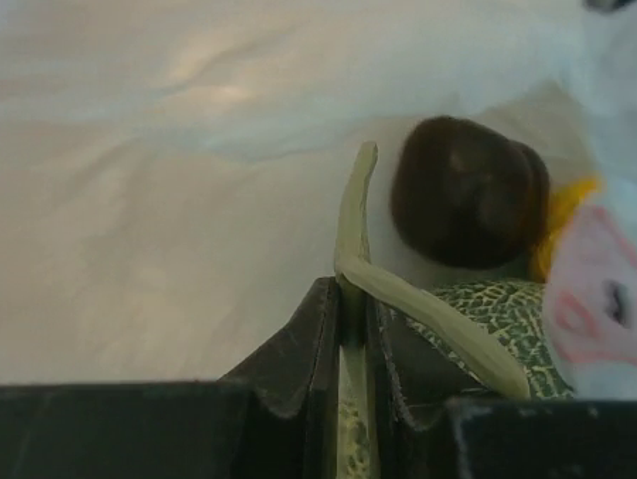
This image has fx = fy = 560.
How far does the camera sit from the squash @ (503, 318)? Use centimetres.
18.6 centimetres
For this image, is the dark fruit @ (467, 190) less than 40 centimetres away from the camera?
yes
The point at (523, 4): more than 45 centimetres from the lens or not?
no
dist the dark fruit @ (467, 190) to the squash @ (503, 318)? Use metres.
0.054 metres
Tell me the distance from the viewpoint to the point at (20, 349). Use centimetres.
25.5 centimetres
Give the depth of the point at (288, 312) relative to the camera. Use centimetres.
25.4 centimetres
